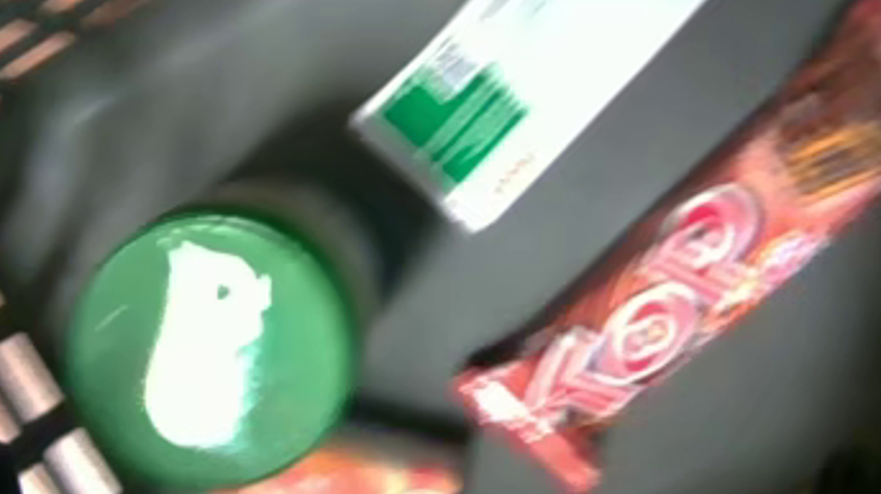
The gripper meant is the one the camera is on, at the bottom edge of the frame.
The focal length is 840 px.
Operator: Are the gripper and the green cap aligned to within 3 centimetres?
Robot: No
Operator: how far in front of the tool tip is the green cap, along the approach
(Unit: cm)
Robot: 7.9 centimetres
